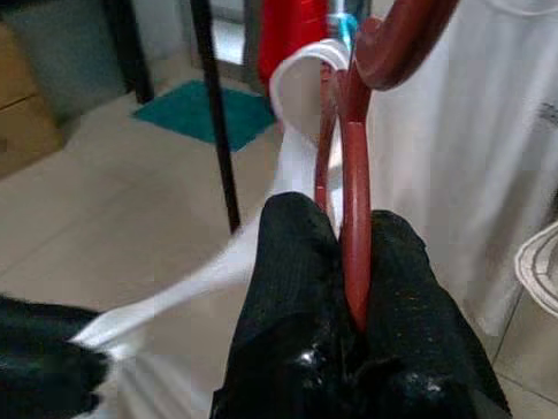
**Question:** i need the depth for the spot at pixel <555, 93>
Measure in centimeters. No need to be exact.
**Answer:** I'd estimate 46 centimeters.

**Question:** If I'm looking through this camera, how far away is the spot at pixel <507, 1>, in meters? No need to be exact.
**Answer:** About 0.41 meters.

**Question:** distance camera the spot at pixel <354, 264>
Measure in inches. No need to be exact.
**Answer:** 3 inches, roughly.

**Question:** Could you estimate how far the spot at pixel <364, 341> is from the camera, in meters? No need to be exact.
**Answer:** 0.06 meters or so.

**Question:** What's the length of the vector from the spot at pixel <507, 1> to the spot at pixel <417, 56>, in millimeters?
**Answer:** ~437 millimeters

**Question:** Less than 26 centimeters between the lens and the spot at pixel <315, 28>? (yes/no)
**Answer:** No.

